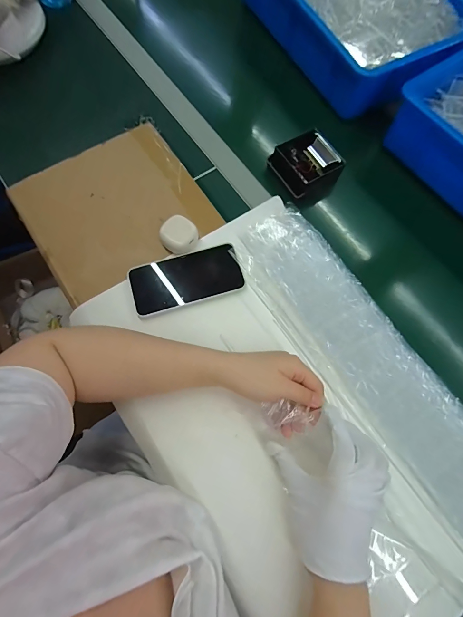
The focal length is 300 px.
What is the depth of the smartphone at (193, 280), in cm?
41.2
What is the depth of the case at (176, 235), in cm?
41.7
